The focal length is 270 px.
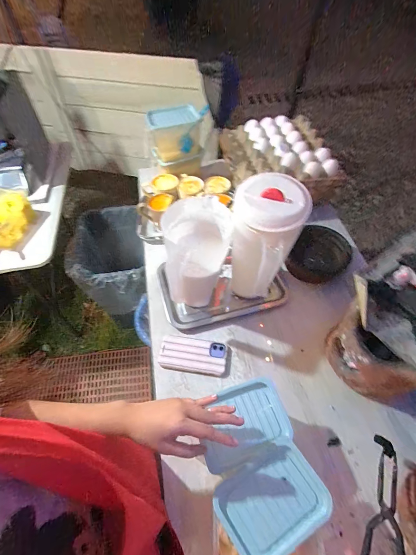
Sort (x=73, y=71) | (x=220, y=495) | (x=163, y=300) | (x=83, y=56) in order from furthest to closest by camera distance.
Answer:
(x=73, y=71) > (x=83, y=56) > (x=163, y=300) > (x=220, y=495)

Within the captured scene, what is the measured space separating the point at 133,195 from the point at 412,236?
1192mm

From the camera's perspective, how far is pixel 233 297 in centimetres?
69.3

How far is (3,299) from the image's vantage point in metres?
1.29

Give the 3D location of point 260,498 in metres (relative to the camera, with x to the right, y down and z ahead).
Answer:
(0.076, 0.326, 0.361)

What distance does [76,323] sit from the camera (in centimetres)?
142.6

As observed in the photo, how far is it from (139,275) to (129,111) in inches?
35.16

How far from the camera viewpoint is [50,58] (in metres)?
1.22

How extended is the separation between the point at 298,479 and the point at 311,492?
0.071 feet

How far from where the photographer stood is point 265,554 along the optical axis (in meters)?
0.33

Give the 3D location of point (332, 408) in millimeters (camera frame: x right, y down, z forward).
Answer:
(250, 270, 528)

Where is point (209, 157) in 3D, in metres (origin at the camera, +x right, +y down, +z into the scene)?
(-0.001, -0.397, 0.967)

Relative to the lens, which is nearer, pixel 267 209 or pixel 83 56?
pixel 267 209

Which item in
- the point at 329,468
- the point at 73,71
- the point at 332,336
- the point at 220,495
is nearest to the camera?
the point at 220,495

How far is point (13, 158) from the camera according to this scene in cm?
94.6

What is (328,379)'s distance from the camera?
1.836ft

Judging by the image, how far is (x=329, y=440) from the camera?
1.645 feet

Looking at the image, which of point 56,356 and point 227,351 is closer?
point 227,351

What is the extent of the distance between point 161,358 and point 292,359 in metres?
0.29

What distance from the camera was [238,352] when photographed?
60.2 cm

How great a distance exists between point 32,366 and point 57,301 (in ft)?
1.16

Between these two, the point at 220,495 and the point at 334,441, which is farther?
the point at 334,441

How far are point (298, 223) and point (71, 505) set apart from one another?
479 mm
